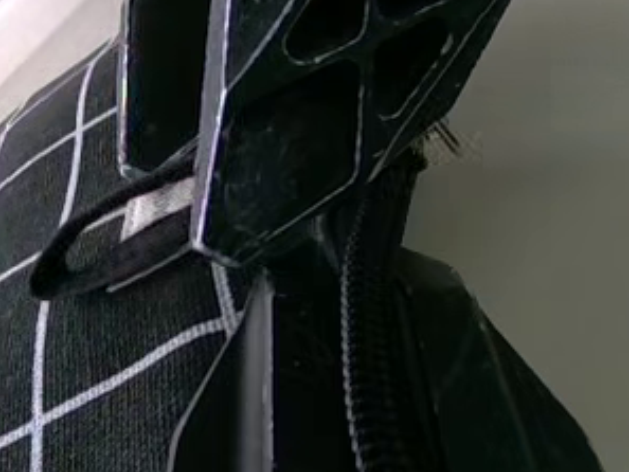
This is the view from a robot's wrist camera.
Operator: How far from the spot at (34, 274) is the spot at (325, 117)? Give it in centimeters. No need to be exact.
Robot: 7
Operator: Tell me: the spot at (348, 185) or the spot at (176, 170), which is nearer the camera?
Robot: spot at (348, 185)
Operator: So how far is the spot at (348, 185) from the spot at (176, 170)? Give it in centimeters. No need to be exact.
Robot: 5
